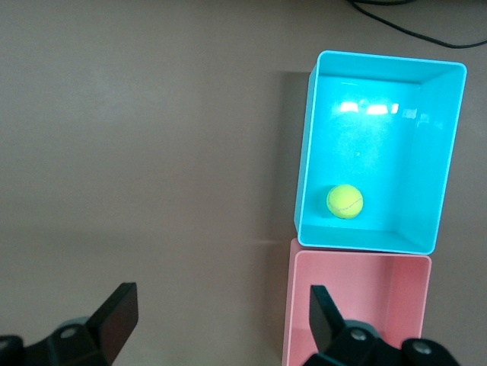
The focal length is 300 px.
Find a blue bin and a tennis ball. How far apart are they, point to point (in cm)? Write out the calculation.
Blue bin: at (381, 120), depth ≈ 58.0 cm
Tennis ball: at (344, 198), depth ≈ 54.1 cm
Difference in the image plane ≈ 17.6 cm
Depth difference = 58.0 - 54.1 = 3.9 cm
Distance = √(difference in the image plane² + depth difference²) = √(17.6² + 3.9²) = 18.0 cm
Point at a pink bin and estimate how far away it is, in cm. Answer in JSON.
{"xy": [376, 289], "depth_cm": 62.4}
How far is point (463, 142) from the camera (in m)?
0.585
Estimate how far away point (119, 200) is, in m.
0.593
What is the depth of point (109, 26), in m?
0.548
